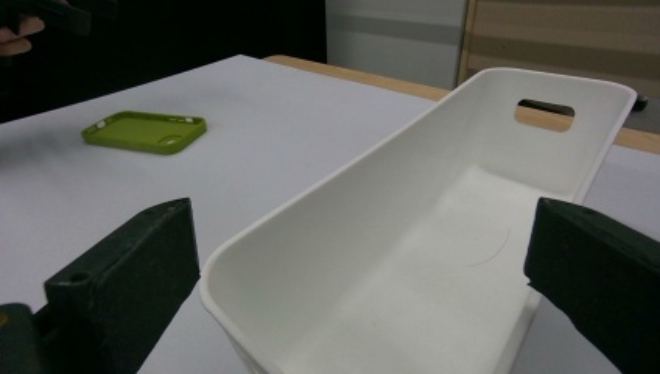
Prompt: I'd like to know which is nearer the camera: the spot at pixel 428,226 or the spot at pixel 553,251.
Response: That would be the spot at pixel 553,251.

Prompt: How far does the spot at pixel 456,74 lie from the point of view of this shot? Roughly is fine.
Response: Roughly 59 inches.

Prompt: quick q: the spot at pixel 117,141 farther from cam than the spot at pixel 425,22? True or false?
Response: false

